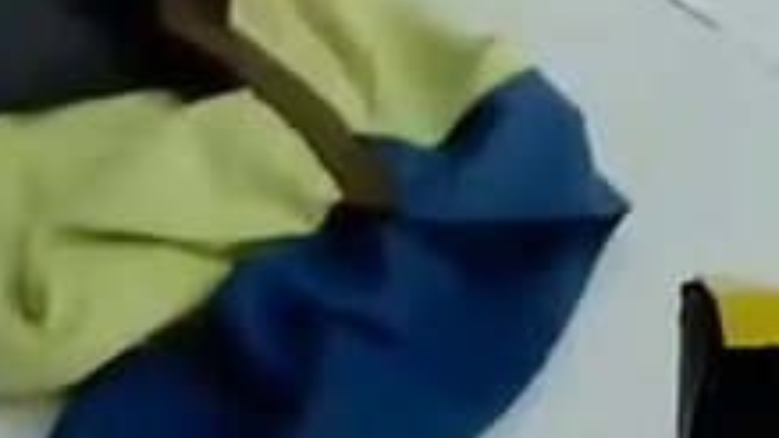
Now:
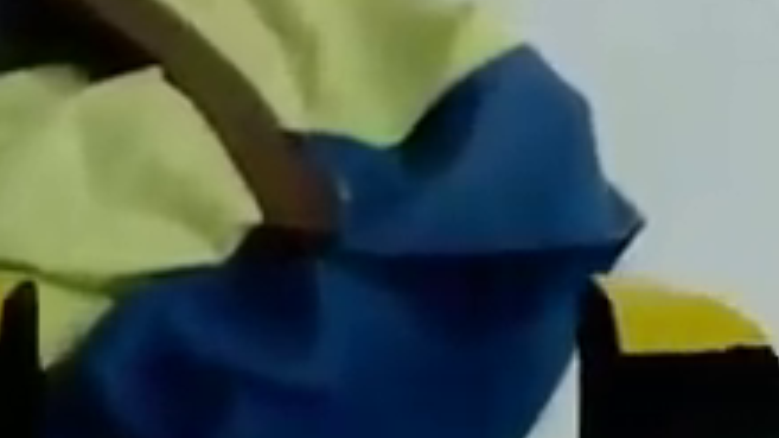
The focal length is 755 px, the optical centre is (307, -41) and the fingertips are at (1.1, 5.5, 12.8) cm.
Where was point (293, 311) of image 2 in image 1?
[369, 266]
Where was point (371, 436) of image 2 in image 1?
[431, 357]
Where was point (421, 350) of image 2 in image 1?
[463, 293]
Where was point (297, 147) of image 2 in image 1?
[364, 146]
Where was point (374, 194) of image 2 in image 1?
[423, 179]
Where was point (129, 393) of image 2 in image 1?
[254, 330]
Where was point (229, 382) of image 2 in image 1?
[326, 323]
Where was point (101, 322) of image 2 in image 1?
[226, 279]
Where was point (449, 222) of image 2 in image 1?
[481, 200]
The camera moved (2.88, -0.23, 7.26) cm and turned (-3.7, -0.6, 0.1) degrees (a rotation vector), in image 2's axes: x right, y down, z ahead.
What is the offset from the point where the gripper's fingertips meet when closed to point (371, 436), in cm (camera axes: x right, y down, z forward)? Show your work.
Same point in image 1: (431, 357)
Lens distortion: too large to triangulate
Depth by eye: about 17.0 cm
Right of the camera: about 1.7 cm
Down from the camera: about 12.6 cm
From the fingertips = (right, down, depth) - fingertips = (1.7, 12.6, 17.0) - (1.1, 5.5, 12.8) = (0.6, 7.1, 4.2) cm
If I closed now, would that point be between the fingertips? no
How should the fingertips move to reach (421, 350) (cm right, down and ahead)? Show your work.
Same point in image 1: (463, 293)
Lens distortion: large, but it has little effect on this depth
Corrected for the turn = (463, 293) rotated by (3.7, 0.6, -0.1) degrees = (468, 237)
Disparity in y = 237 - 350 = -113 px
Pixels from centre = 237 - (-41) = 278 px
Depth = (focal length * move down - pixels from centre * move ahead) / disparity = (755 * (-0.23) - 278 * 7.26) / (-113) = (-173.65 - 2018.28) / (-113) = -2191.93 / (-113) = 19.4 cm
Right of the camera: about 3.3 cm
Down from the camera: about 11.2 cm
From the fingertips = (right, down, depth) - fingertips = (3.3, 11.2, 19.4) - (1.1, 5.5, 12.8) = (2.2, 5.7, 6.6) cm
If I closed now, would that point be between the fingertips? no
